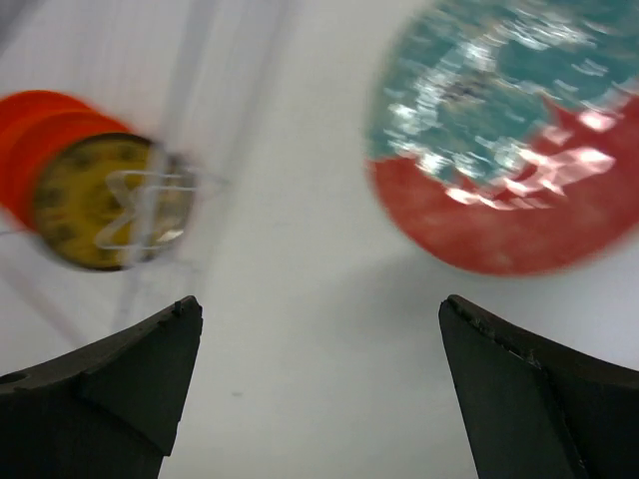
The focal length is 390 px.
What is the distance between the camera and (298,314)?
382mm

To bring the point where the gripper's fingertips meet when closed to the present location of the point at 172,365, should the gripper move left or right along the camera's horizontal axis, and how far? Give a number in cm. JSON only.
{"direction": "left", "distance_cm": 4.4}

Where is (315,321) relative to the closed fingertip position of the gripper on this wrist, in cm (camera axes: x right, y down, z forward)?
(-0.7, 5.3, 22.6)

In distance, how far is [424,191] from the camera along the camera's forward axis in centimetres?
29.9

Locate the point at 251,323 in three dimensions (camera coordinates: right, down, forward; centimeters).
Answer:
(-7.6, 8.5, 40.8)

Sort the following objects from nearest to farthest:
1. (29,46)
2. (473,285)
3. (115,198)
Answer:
(473,285) < (115,198) < (29,46)

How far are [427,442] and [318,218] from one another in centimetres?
22.0

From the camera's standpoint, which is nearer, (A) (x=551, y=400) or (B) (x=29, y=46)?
(A) (x=551, y=400)

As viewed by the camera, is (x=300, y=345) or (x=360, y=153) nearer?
(x=360, y=153)

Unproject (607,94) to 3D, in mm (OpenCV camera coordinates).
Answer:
(177, -92, 242)

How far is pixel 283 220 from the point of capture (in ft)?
1.23

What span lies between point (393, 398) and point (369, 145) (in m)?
0.22

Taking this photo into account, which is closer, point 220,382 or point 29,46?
point 220,382

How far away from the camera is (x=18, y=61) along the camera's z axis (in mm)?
523

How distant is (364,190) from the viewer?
1.104 ft

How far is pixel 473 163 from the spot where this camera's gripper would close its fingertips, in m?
0.19

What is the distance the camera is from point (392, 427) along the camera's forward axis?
0.35 metres

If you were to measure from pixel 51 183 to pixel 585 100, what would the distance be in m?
0.42

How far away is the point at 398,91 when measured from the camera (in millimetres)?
298

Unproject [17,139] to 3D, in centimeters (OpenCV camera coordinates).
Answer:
(-29.3, -9.8, 37.0)

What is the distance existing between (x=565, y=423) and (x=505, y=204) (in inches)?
8.99

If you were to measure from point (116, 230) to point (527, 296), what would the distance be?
1.246ft

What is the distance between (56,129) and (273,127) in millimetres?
208

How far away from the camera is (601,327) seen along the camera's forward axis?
10.77 inches

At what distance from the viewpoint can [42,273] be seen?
561 mm

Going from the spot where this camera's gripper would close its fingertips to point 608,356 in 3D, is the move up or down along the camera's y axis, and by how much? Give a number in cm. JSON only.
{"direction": "down", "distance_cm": 5.8}

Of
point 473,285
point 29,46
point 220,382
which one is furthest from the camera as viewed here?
point 29,46
